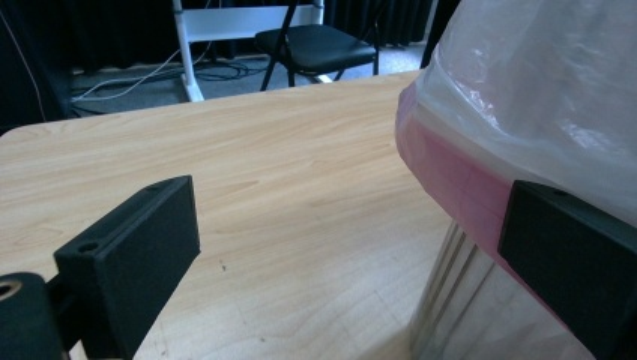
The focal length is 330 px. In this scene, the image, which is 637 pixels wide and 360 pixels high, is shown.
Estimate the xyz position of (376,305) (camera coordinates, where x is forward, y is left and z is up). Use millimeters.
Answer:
(243, -43, -93)

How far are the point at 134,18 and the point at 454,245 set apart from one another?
2.115 m

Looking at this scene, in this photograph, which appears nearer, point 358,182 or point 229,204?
point 229,204

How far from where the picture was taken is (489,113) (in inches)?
4.04

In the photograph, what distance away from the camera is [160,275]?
7.6 centimetres

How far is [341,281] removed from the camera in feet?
0.841

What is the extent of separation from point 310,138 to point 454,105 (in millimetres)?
308

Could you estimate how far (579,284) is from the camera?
0.069 m

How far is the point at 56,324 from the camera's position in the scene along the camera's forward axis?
5.2 cm

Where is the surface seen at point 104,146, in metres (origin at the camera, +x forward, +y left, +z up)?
(0.364, 0.241, 0.038)

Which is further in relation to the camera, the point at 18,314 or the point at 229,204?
the point at 229,204

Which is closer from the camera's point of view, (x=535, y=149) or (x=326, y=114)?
(x=535, y=149)

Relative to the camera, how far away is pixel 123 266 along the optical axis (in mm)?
63

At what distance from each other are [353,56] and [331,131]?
83.0 cm

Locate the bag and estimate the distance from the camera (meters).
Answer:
(541,96), 0.095 meters

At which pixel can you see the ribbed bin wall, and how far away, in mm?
[451,299], 173 mm

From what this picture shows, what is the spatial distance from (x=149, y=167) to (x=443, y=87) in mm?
319

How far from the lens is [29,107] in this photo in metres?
1.123

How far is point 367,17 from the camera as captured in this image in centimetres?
223.5
